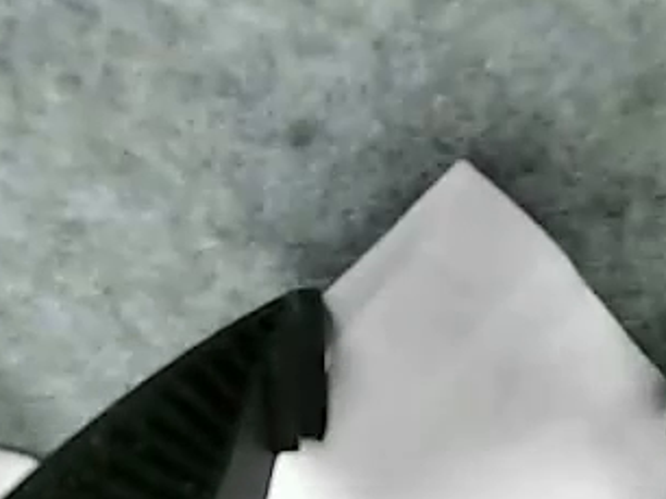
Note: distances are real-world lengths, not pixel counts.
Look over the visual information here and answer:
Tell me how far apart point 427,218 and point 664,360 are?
36 millimetres

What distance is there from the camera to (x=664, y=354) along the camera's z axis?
0.12 m

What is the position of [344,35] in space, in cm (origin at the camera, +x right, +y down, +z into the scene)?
(0.1, -2.3, 10.3)

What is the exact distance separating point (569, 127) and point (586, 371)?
0.107 ft

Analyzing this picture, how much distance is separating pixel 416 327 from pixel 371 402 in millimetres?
13

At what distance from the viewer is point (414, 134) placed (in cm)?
11.0

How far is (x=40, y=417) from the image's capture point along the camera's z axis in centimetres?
13.7

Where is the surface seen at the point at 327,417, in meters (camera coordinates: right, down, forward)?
(-0.001, 0.021, 0.128)

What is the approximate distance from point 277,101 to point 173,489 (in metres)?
0.04

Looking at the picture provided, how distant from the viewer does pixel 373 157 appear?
0.366 feet

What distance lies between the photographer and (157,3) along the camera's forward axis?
0.10 metres

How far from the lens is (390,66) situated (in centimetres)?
10.5

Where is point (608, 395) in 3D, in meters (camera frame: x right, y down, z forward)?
(0.034, 0.018, 0.125)

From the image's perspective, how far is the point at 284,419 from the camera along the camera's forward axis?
0.12 m

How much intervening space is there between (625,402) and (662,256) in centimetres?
2.0

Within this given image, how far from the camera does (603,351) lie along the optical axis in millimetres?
122

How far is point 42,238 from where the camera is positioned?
12.0 cm
